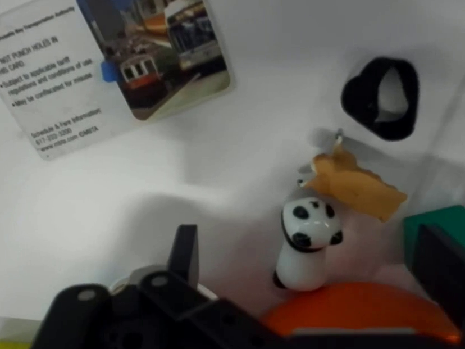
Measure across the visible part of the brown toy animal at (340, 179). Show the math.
Actual size ≈ 4.3 cm
Edge pixels: (314, 157), (389, 219)
Size in the image = √((389 - 314)² + (219 - 157)²) = 97 px
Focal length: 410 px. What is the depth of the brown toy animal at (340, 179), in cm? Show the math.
Depth = focal length × actual size / size in the image = 410 × 4.3 / 97 = 18.2 cm
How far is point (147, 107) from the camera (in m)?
0.164
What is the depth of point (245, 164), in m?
0.179
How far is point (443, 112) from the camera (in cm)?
17.4
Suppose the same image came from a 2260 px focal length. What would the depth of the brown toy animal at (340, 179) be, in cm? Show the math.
Depth = focal length × actual size / size in the image = 2260 × 4.3 / 97 = 100.2 cm
